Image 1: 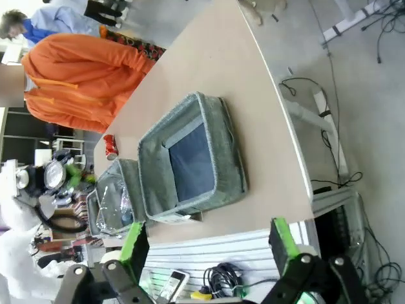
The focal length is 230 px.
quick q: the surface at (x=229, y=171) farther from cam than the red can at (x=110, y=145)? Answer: no
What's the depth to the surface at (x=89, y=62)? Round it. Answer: roughly 96 cm
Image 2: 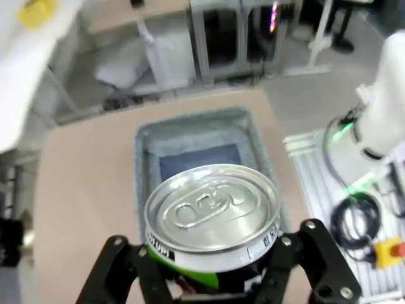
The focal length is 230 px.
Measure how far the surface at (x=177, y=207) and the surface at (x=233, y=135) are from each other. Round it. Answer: roughly 36 cm
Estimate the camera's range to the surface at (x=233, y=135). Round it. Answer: roughly 46 cm
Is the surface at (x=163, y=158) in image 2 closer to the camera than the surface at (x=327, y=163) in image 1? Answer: yes
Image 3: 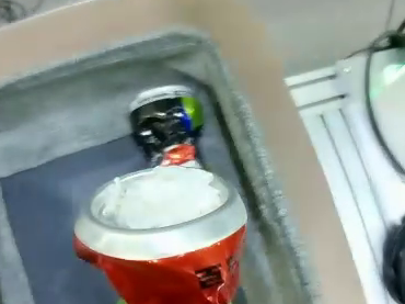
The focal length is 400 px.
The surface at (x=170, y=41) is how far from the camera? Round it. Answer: roughly 27 cm
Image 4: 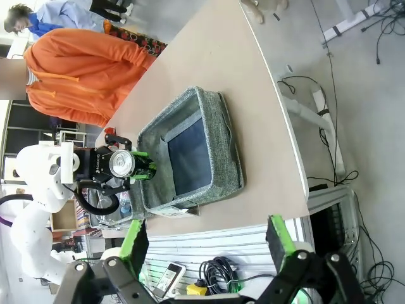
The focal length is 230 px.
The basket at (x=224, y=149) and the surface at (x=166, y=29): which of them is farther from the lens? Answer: the surface at (x=166, y=29)
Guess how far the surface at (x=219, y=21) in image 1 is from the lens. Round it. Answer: roughly 54 cm
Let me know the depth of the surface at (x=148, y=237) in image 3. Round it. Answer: roughly 10 cm
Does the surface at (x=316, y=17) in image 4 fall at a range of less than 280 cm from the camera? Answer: yes
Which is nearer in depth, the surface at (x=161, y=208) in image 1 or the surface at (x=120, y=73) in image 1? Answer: the surface at (x=161, y=208) in image 1
